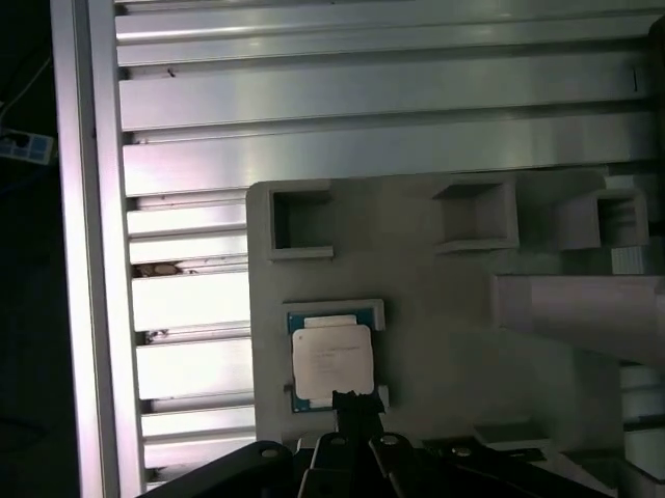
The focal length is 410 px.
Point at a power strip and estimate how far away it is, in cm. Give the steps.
Pixel: (22, 145)
Opposite edges: (23, 160), (29, 133)
Apparent size = sqrt((29 - 23)**2 + (160 - 133)**2) = 28 px
Actual size ~ 6.8 cm
Depth = focal length * actual size / apparent size = 410 * 6.8 / 28 = 99.6 cm
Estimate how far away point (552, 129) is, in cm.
25.4
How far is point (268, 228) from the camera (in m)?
0.201
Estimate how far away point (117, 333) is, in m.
0.239
